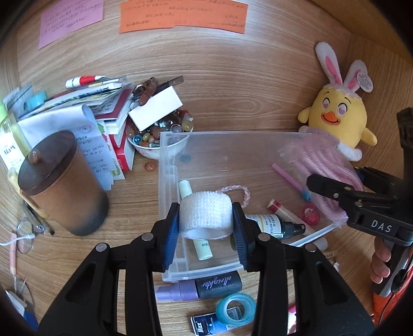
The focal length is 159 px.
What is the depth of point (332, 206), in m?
0.121
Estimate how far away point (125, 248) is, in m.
0.071
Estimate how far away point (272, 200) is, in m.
0.200
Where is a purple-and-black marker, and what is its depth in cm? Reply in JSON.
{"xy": [201, 287], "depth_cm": 11.8}
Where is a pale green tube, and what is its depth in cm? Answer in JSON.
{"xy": [202, 250], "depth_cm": 15.0}
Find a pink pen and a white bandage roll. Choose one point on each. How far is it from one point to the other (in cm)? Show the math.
Pink pen: pixel (291, 181), depth ≈ 23.8 cm
White bandage roll: pixel (205, 217), depth ≈ 9.2 cm
Difference in the image plane ≈ 14.1 cm
Depth difference = 23.8 - 9.2 = 14.6 cm
Total distance = sqrt(difference in the image plane^2 + depth difference^2) = sqrt(14.1^2 + 14.6^2) = 20.3 cm
